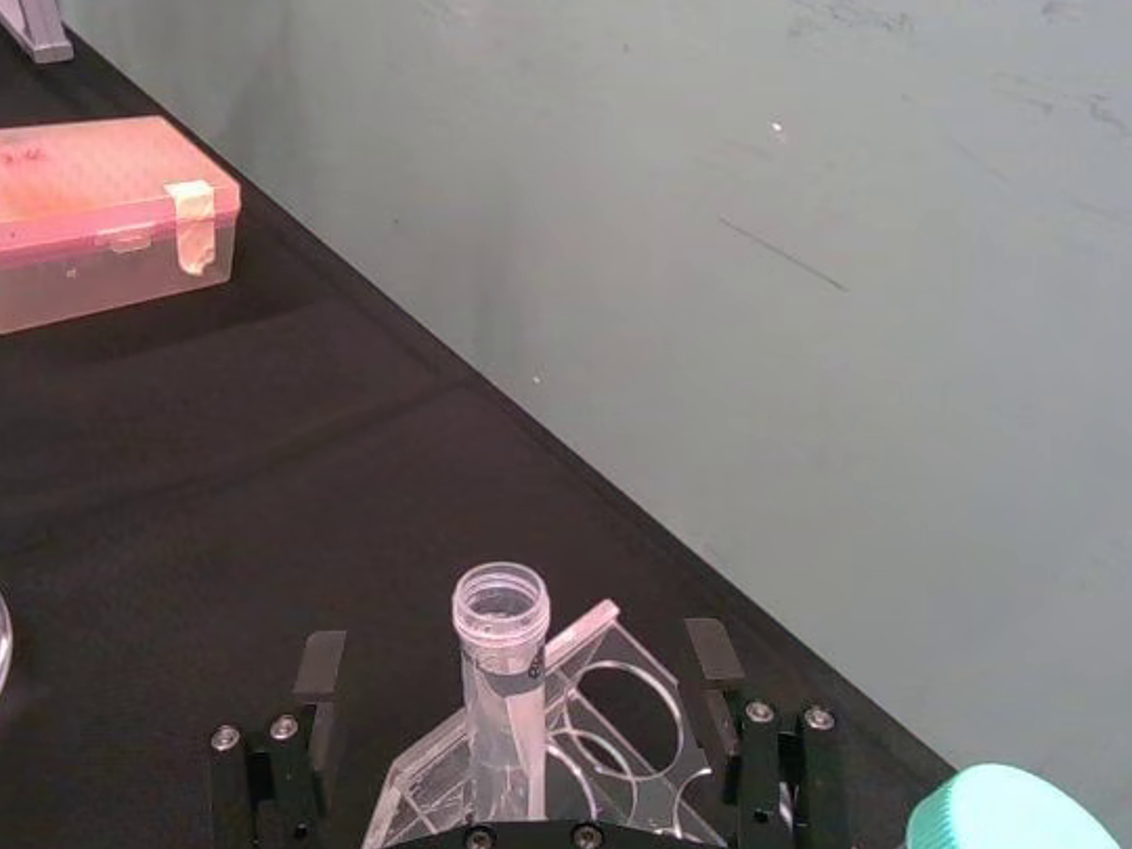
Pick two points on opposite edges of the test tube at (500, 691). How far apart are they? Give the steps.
Actual size ≈ 1.6 cm
Edges: (464, 691), (543, 691)
Size in pixels = 543 − 464 = 79 px
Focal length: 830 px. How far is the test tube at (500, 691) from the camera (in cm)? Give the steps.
Depth = focal length × actual size ÷ size in pixels = 830 × 1.6 ÷ 79 = 16.8 cm
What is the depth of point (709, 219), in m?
0.678
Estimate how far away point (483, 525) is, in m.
0.341
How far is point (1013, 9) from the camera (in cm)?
49.2
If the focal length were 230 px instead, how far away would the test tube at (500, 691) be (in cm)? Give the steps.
Depth = focal length × actual size ÷ size in pixels = 230 × 1.6 ÷ 79 = 4.7 cm
